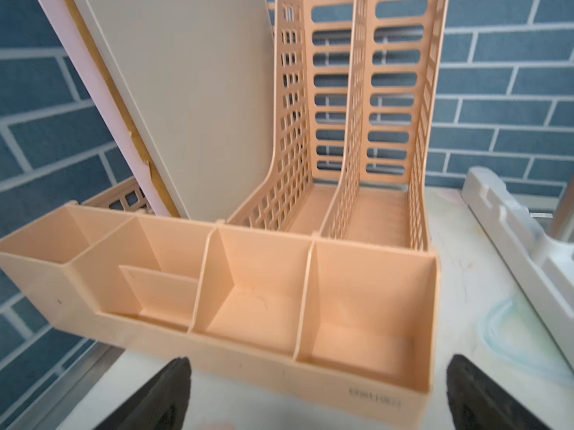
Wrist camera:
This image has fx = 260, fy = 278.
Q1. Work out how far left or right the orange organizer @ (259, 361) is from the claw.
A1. left: 3.8 centimeters

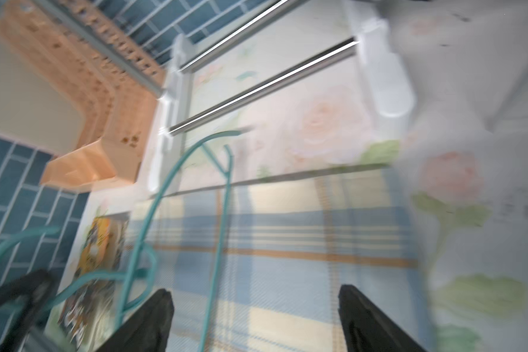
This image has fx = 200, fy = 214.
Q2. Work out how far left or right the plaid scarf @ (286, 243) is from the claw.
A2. right: 4.0 centimeters

